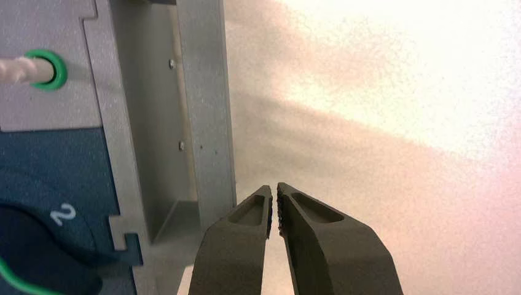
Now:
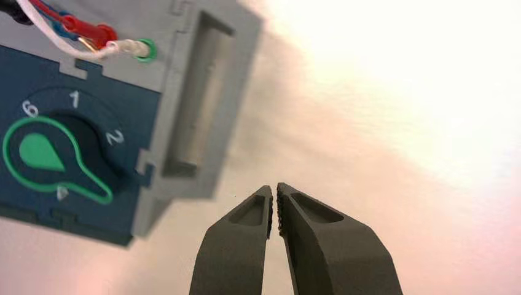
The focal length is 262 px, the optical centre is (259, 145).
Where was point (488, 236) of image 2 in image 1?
[420, 210]
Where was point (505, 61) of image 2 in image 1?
out of view
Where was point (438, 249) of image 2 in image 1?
hidden
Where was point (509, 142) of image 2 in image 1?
[416, 90]
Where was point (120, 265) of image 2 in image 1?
out of view
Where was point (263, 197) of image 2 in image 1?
on the gripper
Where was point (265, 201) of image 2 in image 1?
on the gripper
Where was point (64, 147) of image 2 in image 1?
out of view
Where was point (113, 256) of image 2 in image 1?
out of view
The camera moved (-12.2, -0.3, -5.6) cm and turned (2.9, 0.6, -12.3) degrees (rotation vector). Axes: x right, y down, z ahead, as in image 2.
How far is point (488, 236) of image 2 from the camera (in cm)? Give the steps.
Same point in image 1: (420, 210)
Lens distortion: small
With the camera's turn undone = (420, 210) rotated by (-2.9, -0.6, 12.3) degrees = (400, 257)
Shift in x = 400 - 488 = -88 px
Pixels from centre = 400 - 259 = 141 px
Depth = (focal length * move right - pixels from centre * move ahead) / shift = (262 * (-12.2) - 141 * (-5.6)) / (-88) = (-3196.4 - (-789.6)) / (-88) = -2406.8 / (-88) = 27.4 cm
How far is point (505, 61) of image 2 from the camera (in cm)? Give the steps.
Same point in image 1: out of view, so can't triangulate
Depth by eye ~ 23.7 cm
